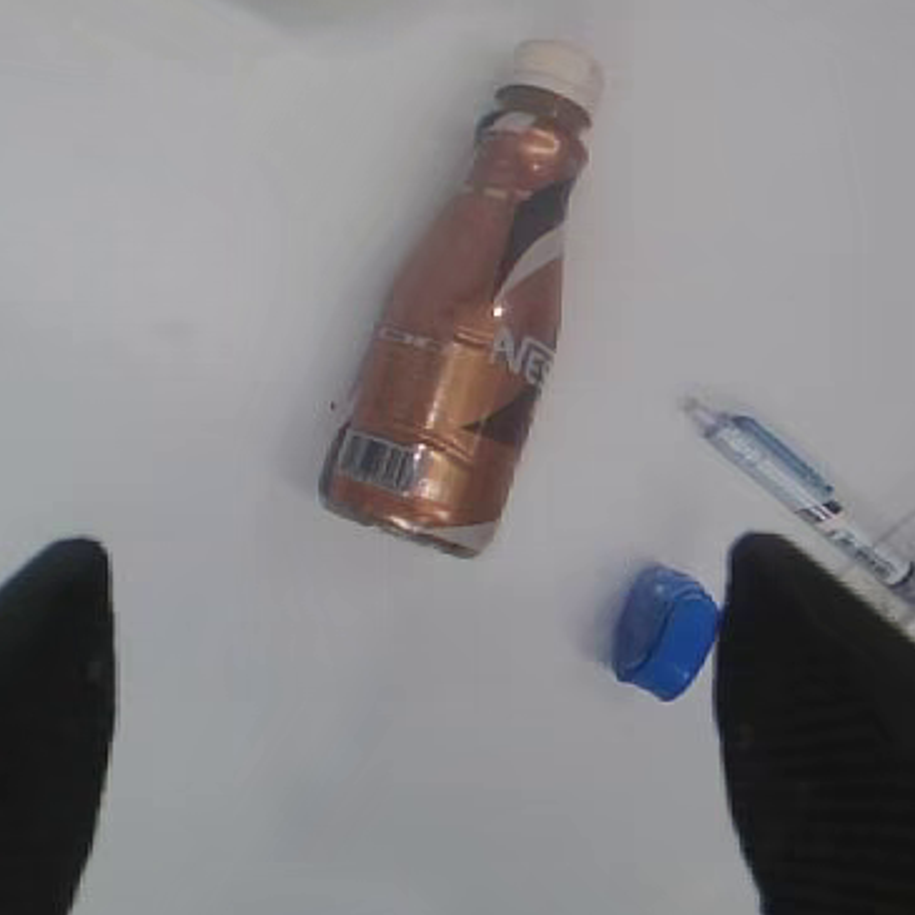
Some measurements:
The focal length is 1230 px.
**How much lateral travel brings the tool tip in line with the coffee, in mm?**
15 millimetres right

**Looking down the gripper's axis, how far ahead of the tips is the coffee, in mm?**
234 millimetres

